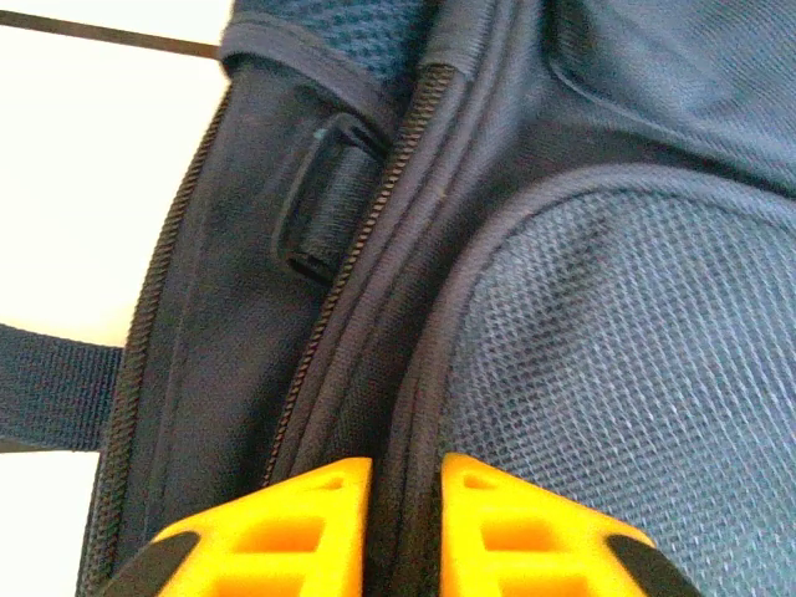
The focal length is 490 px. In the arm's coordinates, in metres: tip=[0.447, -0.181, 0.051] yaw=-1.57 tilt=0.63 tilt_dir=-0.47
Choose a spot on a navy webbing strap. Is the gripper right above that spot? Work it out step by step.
Navy webbing strap: pixel (56, 382)
Going straight down, the gripper lands at: (403, 480)
Error right in the picture: about -0.071 m
Error up in the picture: about 0.017 m
Picture right, in the arm's axes = (cos(yaw), sin(yaw)) = (cos(-1.57), sin(-1.57)) = (0.001, -1.000)
Picture up, in the arm's axes = (-sin(yaw), cos(yaw)) = (1.000, 0.001)
Move = error right * picture right + error up * picture up = -0.071 * (0.001, -1.000) + 0.017 * (1.000, 0.001) = (0.017, 0.071) m
Target = tip + move = (0.447, -0.181) + (0.017, 0.071) = (0.464, -0.110) m
Distance to move = sqrt(0.017^2 + 0.071^2) = 0.073 m
Lined up (within 0.02 m)? 0.073 >= 0.02, so no
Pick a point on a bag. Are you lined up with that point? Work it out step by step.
Bag: pixel (524, 266)
Going straight down, the gripper lands at: (403, 480)
Error right in the picture: about 0.022 m
Error up in the picture: about 0.041 m
Picture right, in the arm's axes = (cos(yaw), sin(yaw)) = (cos(-1.57), sin(-1.57)) = (0.001, -1.000)
Picture up, in the arm's axes = (-sin(yaw), cos(yaw)) = (1.000, 0.001)
Move = error right * picture right + error up * picture up = 0.022 * (0.001, -1.000) + 0.041 * (1.000, 0.001) = (0.041, -0.022) m
Target = tip + move = (0.447, -0.181) + (0.041, -0.022) = (0.488, -0.203) m
Distance to move = sqrt(0.041^2 + (-0.022)^2) = 0.047 m
Lined up (within 0.02 m)? 0.047 >= 0.02, so no
